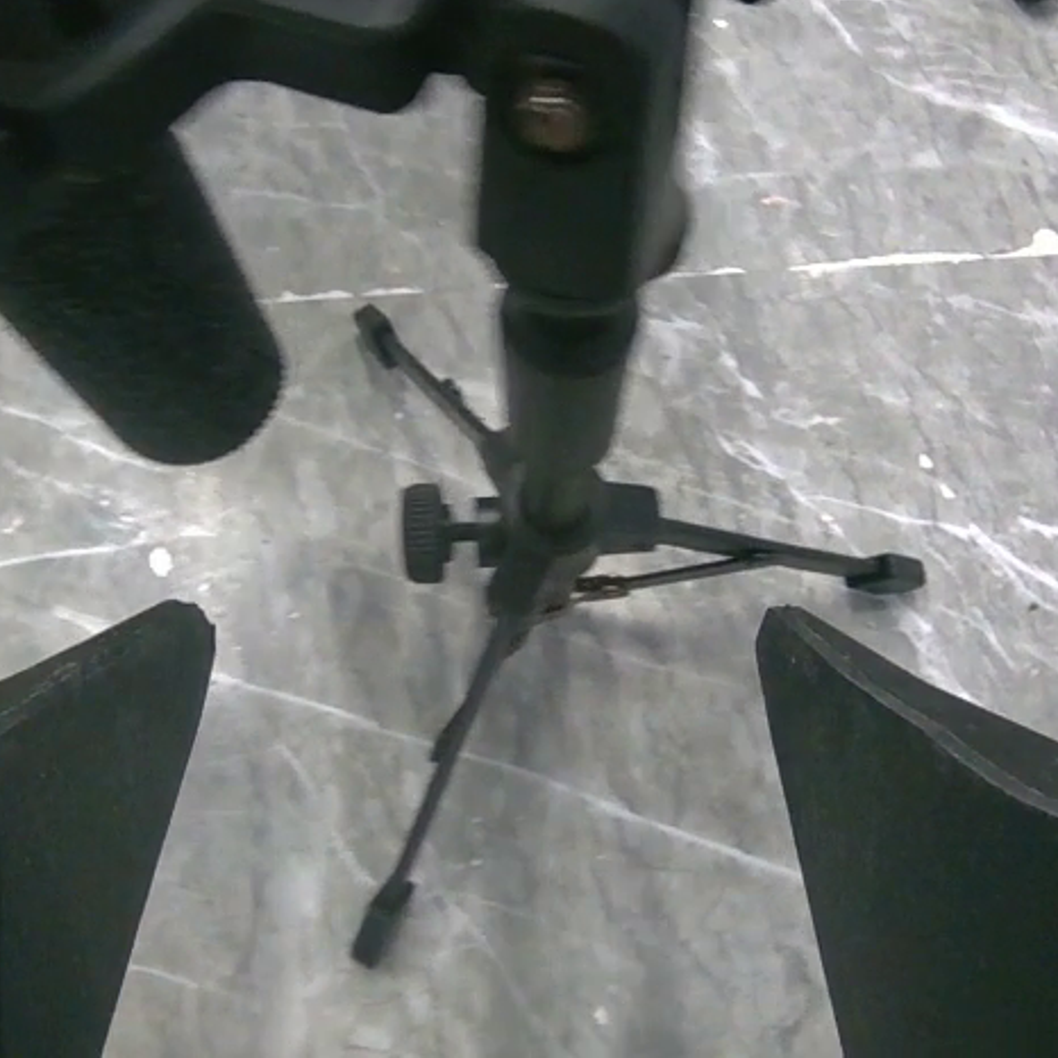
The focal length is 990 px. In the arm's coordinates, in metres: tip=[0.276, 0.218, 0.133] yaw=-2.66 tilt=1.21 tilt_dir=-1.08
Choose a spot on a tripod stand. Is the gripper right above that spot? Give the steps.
Tripod stand: pixel (584, 205)
Where the gripper would land: (497, 734)
Offset right in the picture ≈ 0.013 m
Offset up in the picture ≈ 0.023 m
Picture right, in the arm's axes = (cos(yaw), sin(yaw)) = (cos(-2.66), sin(-2.66)) = (-0.886, -0.463)
Picture up, in the arm's axes = (-sin(yaw), cos(yaw)) = (0.463, -0.886)
Move = offset right × picture right + offset up × picture up = 0.013 × (-0.886, -0.463) + 0.023 × (0.463, -0.886) = (-0.001, -0.026) m
Goal = tip + move = (0.276, 0.218) + (-0.001, -0.026) = (0.275, 0.192) m
Length of the move = √((-0.001)² + (-0.026)²) = 0.026 m
Lined up (within 0.02 m)? 0.026 ≥ 0.02, so no
